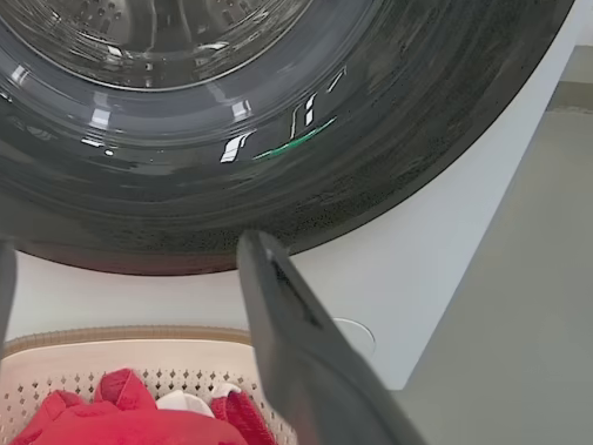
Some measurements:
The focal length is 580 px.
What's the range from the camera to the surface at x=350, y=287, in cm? 51.9 centimetres
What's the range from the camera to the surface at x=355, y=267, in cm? 50.4 centimetres
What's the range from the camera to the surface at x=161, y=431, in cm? 41.5 centimetres
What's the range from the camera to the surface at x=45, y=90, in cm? 35.1 centimetres
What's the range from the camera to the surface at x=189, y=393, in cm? 48.8 centimetres
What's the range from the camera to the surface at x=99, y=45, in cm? 34.8 centimetres
